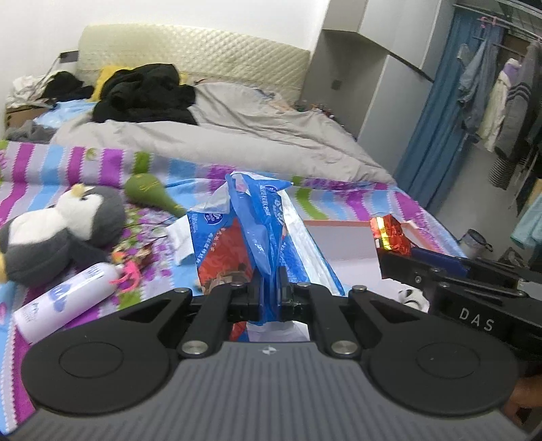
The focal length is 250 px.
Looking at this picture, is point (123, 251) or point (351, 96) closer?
point (123, 251)

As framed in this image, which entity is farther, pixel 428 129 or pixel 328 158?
pixel 428 129

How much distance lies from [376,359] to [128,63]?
1997 mm

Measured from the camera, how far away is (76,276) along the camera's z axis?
1.028 ft

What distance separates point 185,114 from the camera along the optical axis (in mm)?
935

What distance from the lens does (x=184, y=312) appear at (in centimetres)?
8.5

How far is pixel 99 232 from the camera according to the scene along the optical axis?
384mm

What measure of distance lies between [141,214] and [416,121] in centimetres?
253.5

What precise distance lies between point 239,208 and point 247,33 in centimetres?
200.2

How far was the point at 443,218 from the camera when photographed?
2.128 meters

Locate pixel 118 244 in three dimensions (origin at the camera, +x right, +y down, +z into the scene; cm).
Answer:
(-30.4, 6.3, 43.8)

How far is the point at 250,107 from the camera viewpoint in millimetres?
1100

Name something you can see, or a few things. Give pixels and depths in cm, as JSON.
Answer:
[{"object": "grey duvet", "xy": [237, 136], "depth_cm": 81.9}, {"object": "packet", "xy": [391, 234], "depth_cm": 18.6}, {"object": "tissue pack", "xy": [251, 234], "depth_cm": 14.6}, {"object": "box", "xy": [339, 244], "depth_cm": 55.5}, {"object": "white bottle", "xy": [64, 302], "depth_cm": 27.2}]

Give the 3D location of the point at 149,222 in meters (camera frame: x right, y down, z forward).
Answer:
(-0.267, 0.022, 0.518)

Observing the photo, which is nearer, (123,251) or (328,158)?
(123,251)

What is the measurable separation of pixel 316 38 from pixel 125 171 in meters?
1.946

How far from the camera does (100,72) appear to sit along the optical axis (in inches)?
50.51

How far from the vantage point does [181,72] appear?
157.4cm
